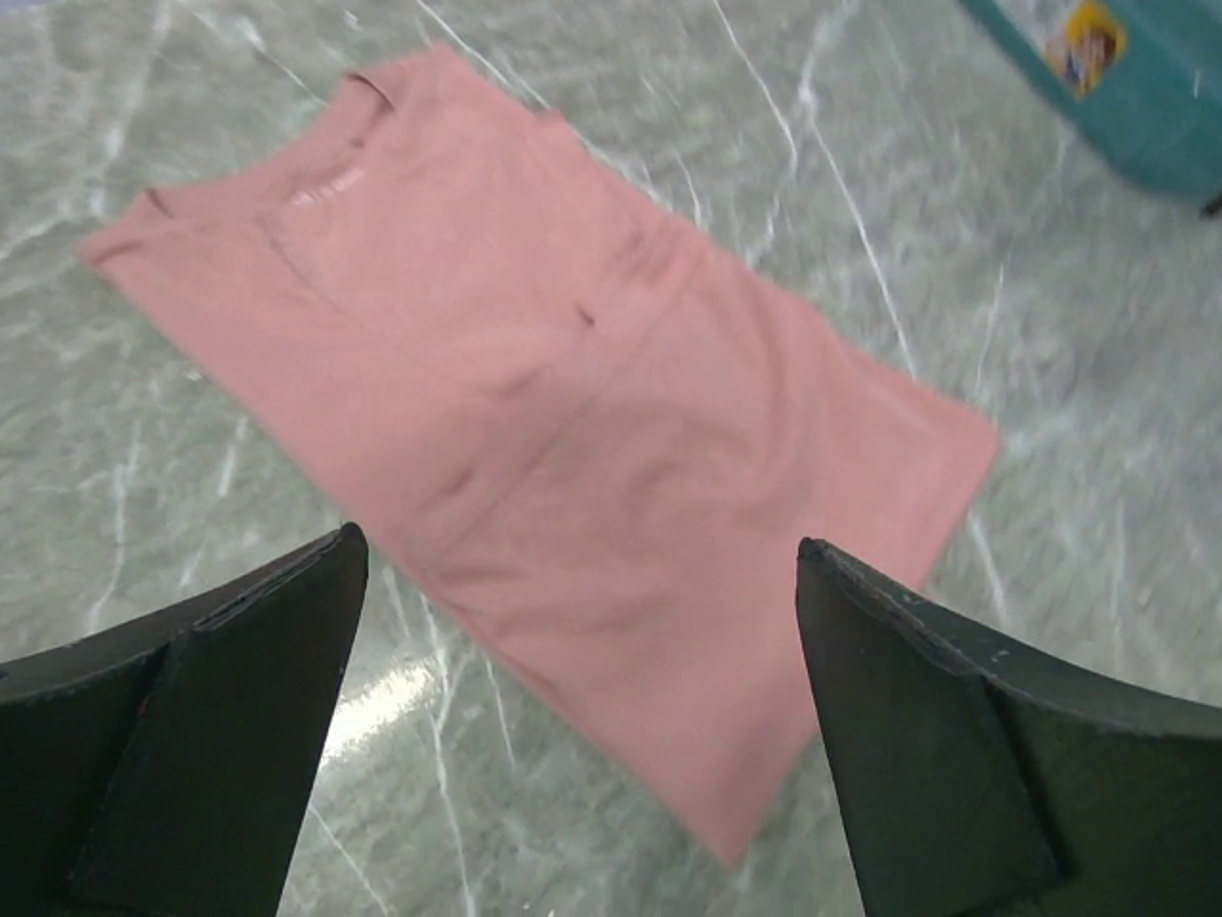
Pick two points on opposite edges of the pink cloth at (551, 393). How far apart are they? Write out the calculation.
Actual span ≈ 22.8 cm
Edge pixels: (400, 564), (696, 232)
Apparent span = √((696 - 400)² + (564 - 232)²) = 445 px
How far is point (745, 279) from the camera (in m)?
0.400
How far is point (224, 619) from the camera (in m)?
0.097
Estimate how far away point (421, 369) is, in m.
0.373
